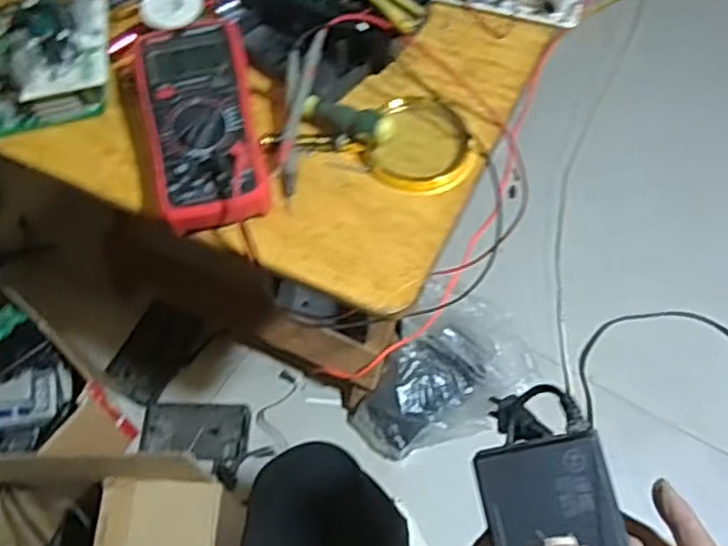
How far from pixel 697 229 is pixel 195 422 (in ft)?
2.931

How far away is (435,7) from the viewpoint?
67.2 cm

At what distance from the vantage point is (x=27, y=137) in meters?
0.622

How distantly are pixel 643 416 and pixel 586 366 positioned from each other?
10.4 cm

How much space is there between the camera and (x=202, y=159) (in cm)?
54.5

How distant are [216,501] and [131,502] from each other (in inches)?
3.30

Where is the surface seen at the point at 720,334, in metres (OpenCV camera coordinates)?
(0.539, 0.093, 1.070)

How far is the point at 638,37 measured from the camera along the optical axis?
132.6 cm

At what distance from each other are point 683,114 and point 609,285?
1.284 ft

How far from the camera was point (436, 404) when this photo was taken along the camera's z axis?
0.942 m

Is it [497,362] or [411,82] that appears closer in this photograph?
[411,82]

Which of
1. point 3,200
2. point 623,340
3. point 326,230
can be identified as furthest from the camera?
point 3,200

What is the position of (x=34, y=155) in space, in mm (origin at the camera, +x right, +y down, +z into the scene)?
(-285, -102, 614)

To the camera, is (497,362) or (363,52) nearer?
(363,52)

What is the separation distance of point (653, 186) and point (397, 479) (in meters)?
0.673

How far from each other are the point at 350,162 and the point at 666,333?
0.703 m

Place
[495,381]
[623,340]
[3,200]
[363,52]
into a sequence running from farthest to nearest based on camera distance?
[3,200] → [623,340] → [495,381] → [363,52]

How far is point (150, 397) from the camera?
108.1cm

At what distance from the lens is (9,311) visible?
94.3cm

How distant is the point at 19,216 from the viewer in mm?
1229

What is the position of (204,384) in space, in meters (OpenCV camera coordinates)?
(-0.241, 0.169, 1.074)

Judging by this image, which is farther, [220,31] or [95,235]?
[95,235]

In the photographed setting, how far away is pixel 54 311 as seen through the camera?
1.113m
